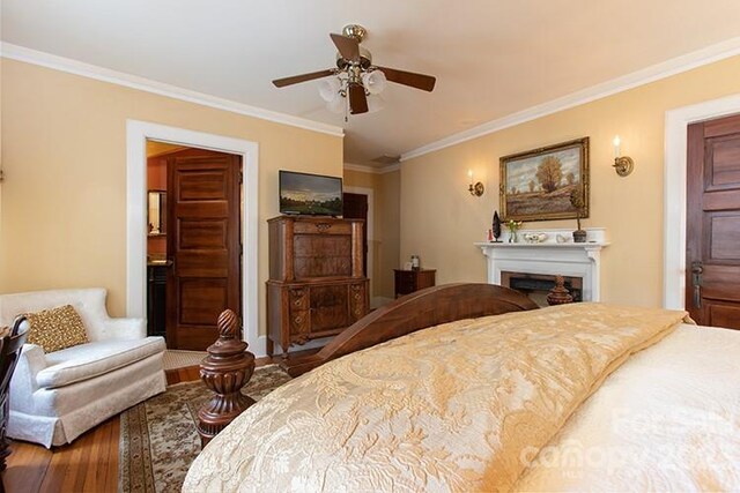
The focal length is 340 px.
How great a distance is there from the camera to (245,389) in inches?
105

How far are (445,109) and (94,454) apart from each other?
12.8ft

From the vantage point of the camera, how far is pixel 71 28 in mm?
2275

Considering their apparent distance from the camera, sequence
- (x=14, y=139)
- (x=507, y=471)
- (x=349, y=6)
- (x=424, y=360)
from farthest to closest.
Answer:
(x=14, y=139), (x=349, y=6), (x=424, y=360), (x=507, y=471)

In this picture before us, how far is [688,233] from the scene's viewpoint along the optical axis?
2660mm

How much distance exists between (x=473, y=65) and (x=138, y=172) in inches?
118

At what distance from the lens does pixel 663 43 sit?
2441mm

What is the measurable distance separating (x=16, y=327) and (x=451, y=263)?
4125 millimetres

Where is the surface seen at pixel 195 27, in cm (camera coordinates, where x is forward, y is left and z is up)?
(225, 115, 146)

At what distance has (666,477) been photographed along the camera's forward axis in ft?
1.83

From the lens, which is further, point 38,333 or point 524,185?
point 524,185

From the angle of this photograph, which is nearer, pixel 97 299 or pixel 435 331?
pixel 435 331

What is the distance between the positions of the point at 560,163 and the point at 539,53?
1274 mm

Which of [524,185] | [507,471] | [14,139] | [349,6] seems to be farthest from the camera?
[524,185]

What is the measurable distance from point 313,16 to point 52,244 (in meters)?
2.60

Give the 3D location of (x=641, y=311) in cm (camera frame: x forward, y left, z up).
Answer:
(163, -130, -31)

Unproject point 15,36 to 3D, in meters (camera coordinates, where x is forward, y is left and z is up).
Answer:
(2.36, 2.47, 1.47)

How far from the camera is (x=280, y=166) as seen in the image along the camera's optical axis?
12.6 ft

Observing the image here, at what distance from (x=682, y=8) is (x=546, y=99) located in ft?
4.38

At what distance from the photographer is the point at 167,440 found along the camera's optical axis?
1.99 metres

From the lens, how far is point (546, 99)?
3398mm

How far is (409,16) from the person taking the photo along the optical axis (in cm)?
214

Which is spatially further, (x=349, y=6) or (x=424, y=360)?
(x=349, y=6)
